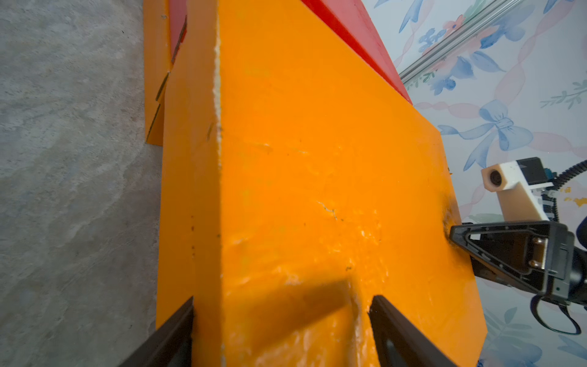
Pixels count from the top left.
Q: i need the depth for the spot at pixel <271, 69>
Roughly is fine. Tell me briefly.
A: Estimated at 9cm.
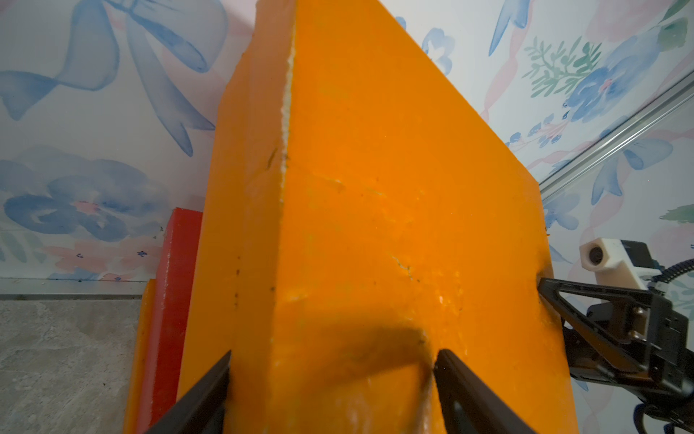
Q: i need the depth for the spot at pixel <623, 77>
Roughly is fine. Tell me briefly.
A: Estimated at 39cm.
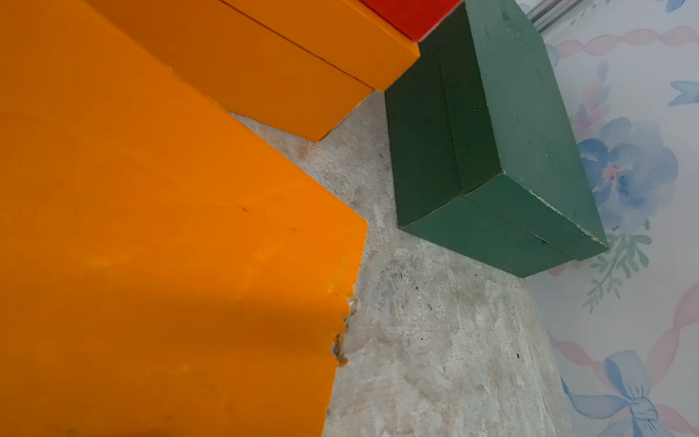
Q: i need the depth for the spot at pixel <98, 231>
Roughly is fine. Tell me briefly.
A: Estimated at 11cm.
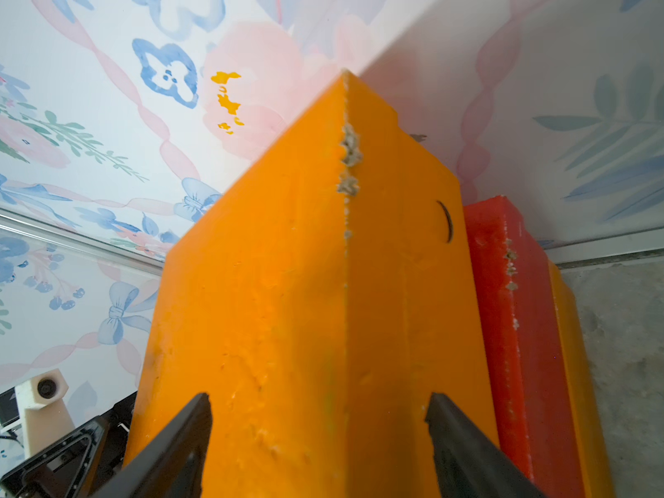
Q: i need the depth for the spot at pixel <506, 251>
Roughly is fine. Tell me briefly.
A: Estimated at 19cm.
